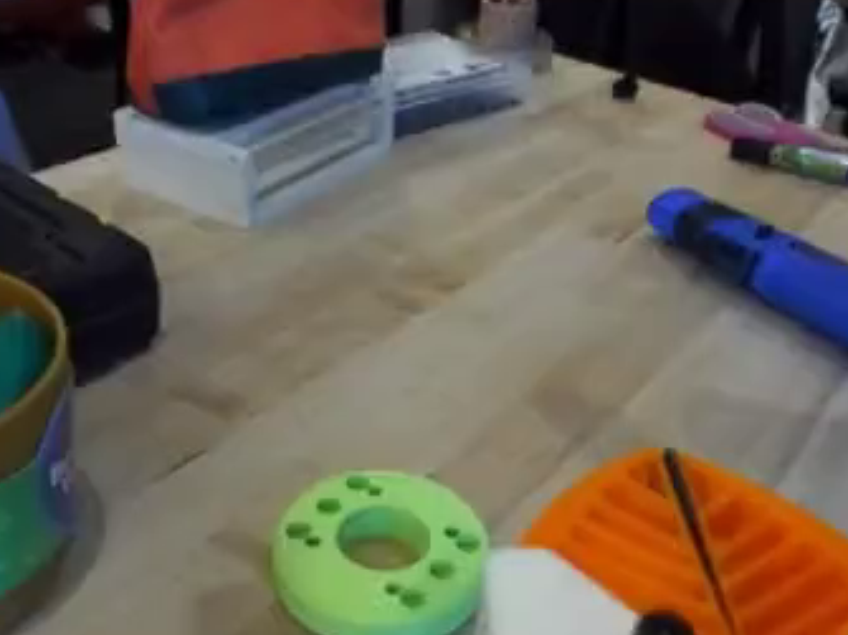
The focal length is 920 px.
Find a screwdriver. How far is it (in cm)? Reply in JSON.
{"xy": [836, 297], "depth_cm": 54.4}
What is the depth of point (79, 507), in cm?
39.7
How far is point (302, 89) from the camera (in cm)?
65.4
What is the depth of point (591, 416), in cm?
48.4
